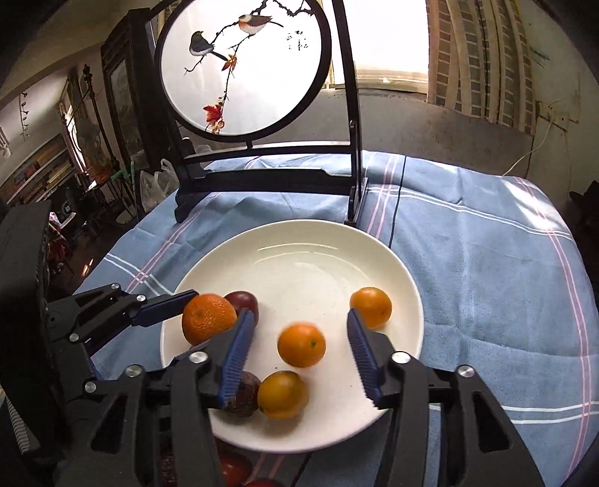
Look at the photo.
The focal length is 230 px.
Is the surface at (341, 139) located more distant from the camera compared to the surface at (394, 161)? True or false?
true

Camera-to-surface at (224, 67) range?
approx. 242 mm

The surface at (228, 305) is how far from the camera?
approx. 169 mm

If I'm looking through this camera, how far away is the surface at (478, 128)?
approx. 603 mm

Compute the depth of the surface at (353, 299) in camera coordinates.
approx. 200 mm

